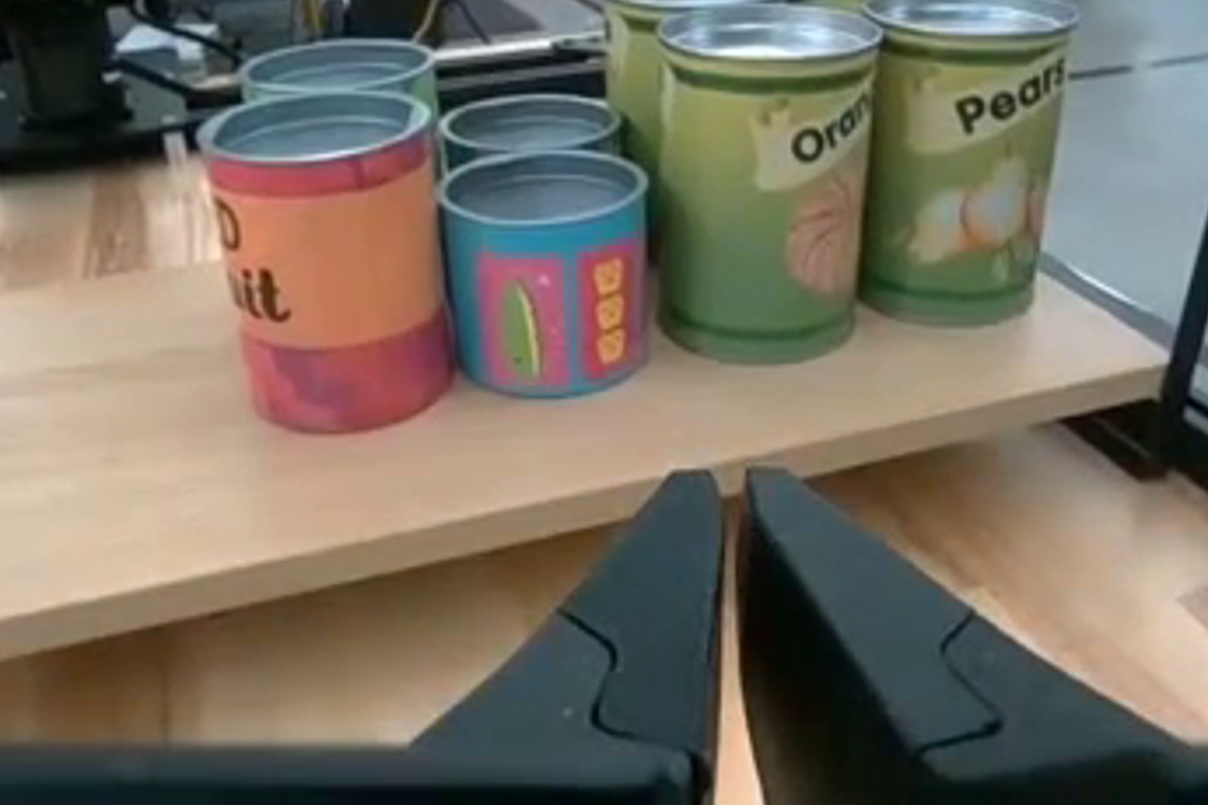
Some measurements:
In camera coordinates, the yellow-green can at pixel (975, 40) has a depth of 34.6 cm.
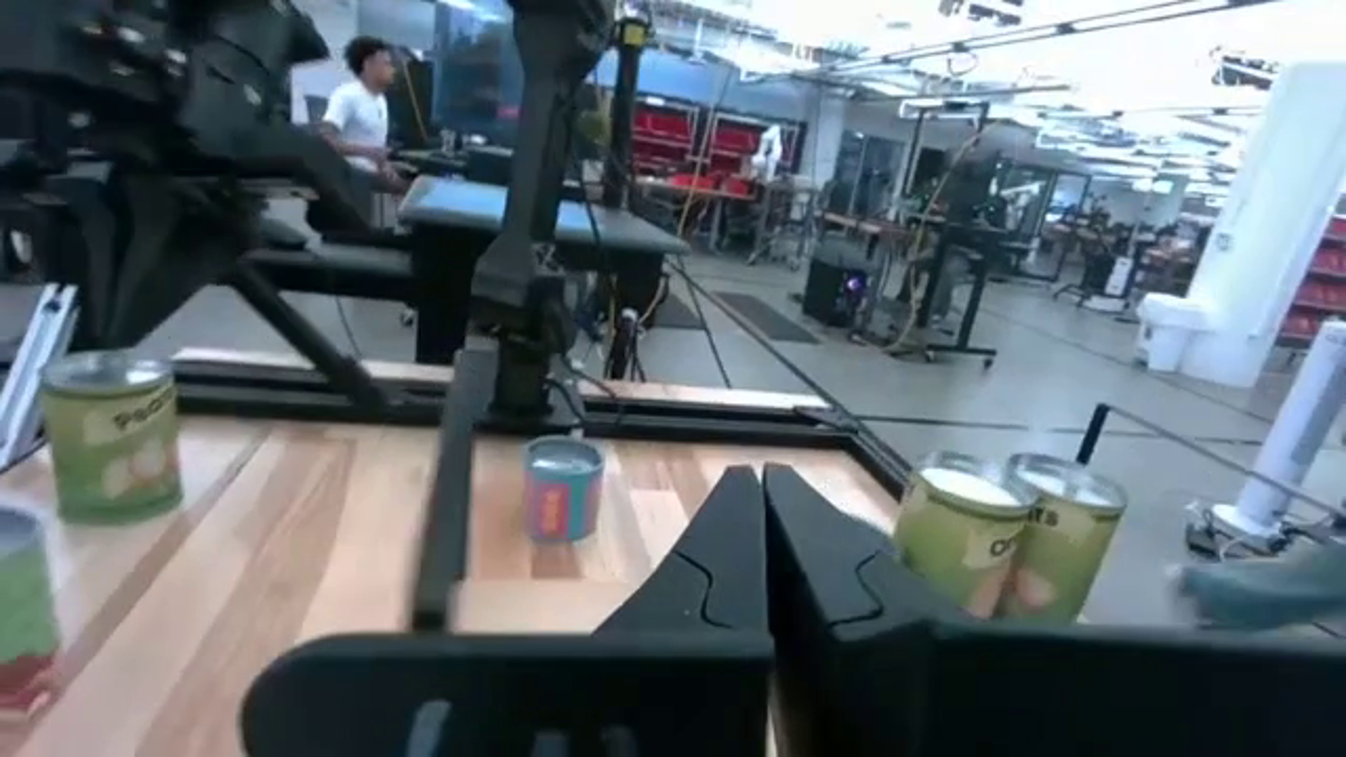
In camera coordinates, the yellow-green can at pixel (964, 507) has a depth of 36.9 cm.
